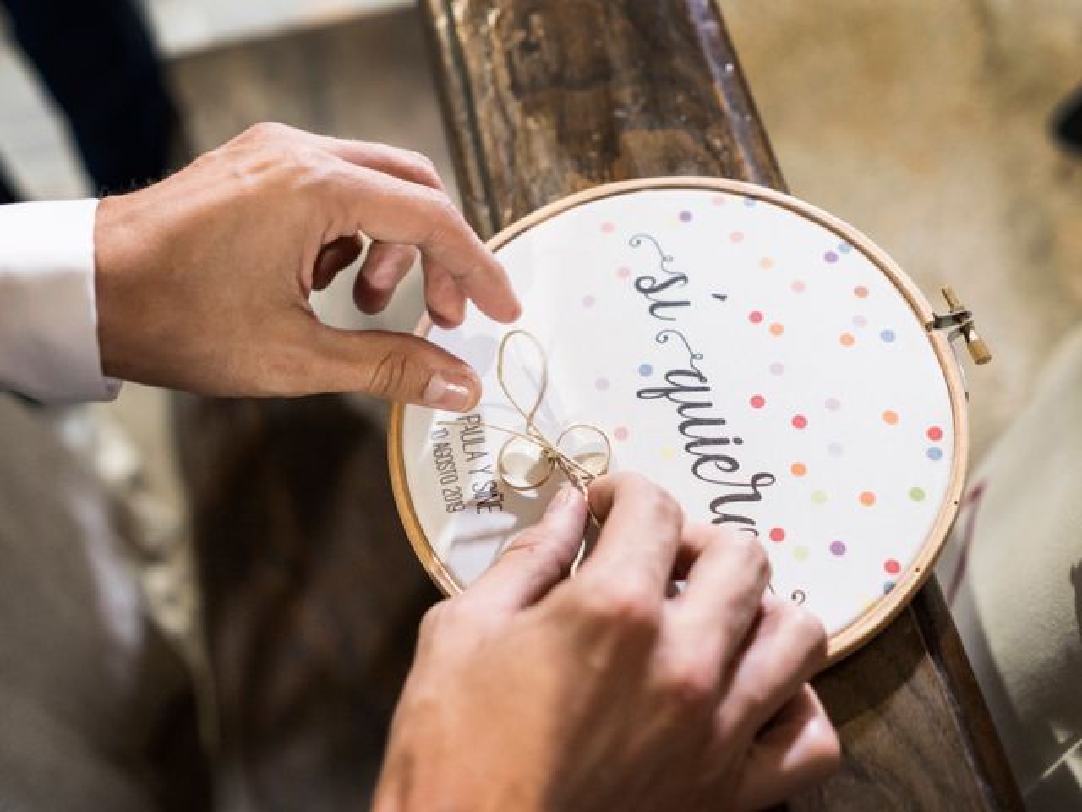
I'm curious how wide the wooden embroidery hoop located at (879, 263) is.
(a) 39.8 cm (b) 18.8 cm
b
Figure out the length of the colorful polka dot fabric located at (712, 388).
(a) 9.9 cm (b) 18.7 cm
b
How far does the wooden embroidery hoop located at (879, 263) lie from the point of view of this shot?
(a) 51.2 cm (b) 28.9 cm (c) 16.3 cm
a
